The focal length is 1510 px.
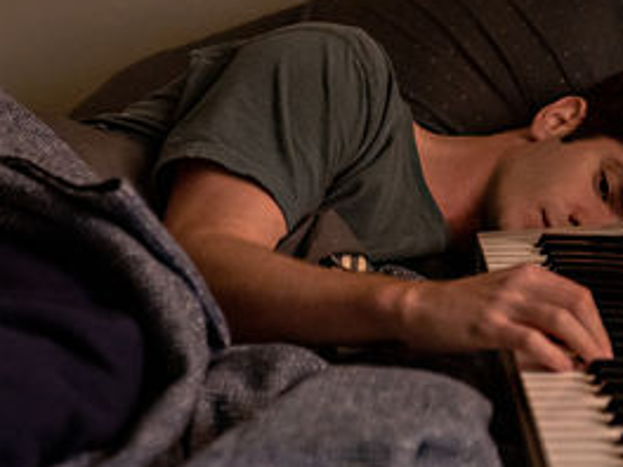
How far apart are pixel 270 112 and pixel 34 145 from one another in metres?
0.32

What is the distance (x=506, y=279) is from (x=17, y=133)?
47cm

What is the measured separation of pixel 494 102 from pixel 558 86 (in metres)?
0.09

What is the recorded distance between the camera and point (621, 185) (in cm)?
180

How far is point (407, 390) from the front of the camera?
1145 mm

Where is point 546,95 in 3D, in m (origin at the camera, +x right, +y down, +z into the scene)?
(0.32, -0.19, 2.05)

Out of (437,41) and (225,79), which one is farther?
(437,41)

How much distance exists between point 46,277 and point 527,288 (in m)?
0.40

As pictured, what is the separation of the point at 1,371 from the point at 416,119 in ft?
3.41

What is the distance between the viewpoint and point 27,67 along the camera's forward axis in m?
2.67

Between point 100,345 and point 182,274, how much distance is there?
5.0 inches

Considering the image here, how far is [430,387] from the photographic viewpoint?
3.78 feet

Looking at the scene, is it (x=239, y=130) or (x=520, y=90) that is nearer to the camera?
(x=239, y=130)

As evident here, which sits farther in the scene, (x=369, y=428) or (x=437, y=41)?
(x=437, y=41)

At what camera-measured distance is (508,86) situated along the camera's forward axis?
2059 mm

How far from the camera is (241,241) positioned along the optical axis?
4.78 feet

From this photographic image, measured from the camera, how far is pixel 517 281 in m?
1.29

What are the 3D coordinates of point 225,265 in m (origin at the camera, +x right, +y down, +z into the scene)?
(-0.08, 0.03, 1.43)

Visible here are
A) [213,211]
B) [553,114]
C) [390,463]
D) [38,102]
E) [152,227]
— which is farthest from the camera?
[38,102]

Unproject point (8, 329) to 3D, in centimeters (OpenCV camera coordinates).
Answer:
(-22, 7, 113)

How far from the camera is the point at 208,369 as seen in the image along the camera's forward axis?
126 centimetres

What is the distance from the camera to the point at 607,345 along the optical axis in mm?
1264

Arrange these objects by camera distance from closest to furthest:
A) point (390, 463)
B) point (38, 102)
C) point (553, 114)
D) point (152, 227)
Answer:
1. point (390, 463)
2. point (152, 227)
3. point (553, 114)
4. point (38, 102)
